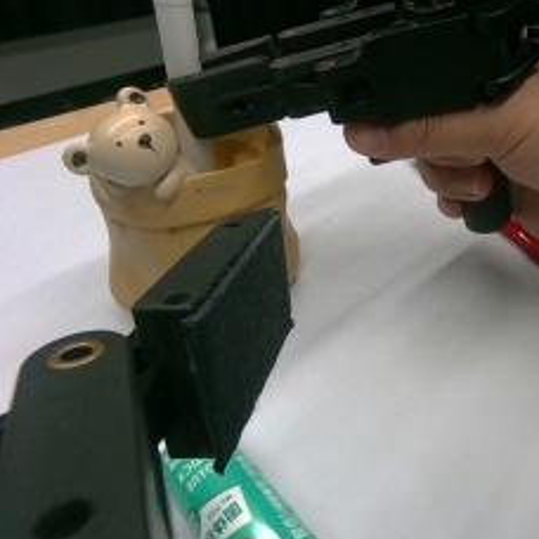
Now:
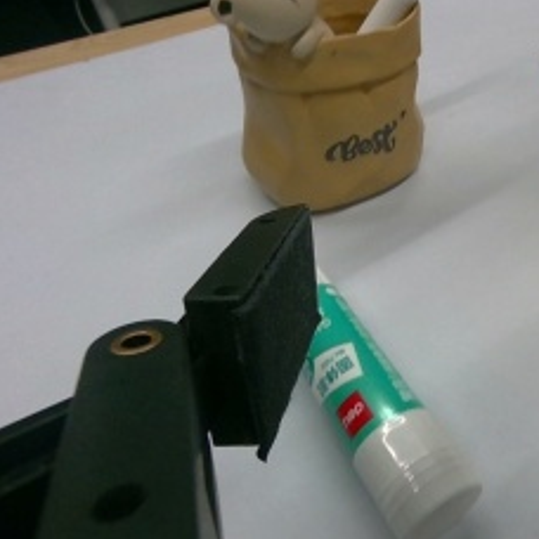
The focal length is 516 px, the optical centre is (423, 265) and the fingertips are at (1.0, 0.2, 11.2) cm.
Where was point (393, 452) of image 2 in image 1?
out of view
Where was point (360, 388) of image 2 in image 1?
[250, 535]
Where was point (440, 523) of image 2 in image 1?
out of view
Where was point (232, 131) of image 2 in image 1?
[98, 255]
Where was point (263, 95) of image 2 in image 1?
[128, 232]
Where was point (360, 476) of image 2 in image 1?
out of view
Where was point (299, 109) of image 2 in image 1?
[167, 243]
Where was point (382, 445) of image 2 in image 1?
out of view
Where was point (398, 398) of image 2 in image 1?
[290, 537]
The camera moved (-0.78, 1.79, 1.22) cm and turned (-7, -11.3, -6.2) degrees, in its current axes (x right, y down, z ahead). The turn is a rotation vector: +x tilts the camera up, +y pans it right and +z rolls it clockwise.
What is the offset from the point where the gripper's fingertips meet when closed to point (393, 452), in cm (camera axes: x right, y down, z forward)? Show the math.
Match in image 1: out of view, so can't triangulate
Estimated depth ≈ 13.2 cm
Right of the camera = (x − centre x) × depth ÷ focal length = (393 − 423) × 13.2 ÷ 516 = -0.8 cm
Down from the camera = (y − centre y) × depth ÷ focal length = (452 − 265) × 13.2 ÷ 516 = 4.8 cm
From the fingertips = (right, down, depth) − fingertips = (-0.8, 4.8, 13.2) − (1.0, 0.2, 11.2) = (-1.8, 4.6, 2.0) cm
Would closing now pinch that exact spot? no
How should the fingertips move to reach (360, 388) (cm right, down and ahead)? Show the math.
Match in image 1: (250, 535)
Lens distortion: small
Without the rotation = (250, 535) rotated by (7, 11.3, 6.2) degrees = (341, 436)
Shift in y = 436 − 388 = 48 px
Pixels from centre = 436 − 265 = 171 px
Depth = (focal length × move down − pixels from centre × move ahead) ÷ shift = (516 × 1.79 − 171 × 1.22) ÷ 48 = (923.64 − 208.62) ÷ 48 = 715.02 ÷ 48 = 14.9 cm
Right of the camera = (x − centre x) × depth ÷ focal length = (360 − 423) × 14.9 ÷ 516 = -1.8 cm
Down from the camera = (y − centre y) × depth ÷ focal length = (388 − 265) × 14.9 ÷ 516 = 3.6 cm
From the fingertips = (right, down, depth) − fingertips = (-1.8, 3.6, 14.9) − (1.0, 0.2, 11.2) = (-2.8, 3.4, 3.7) cm
Would closing now pinch that exact spot? no
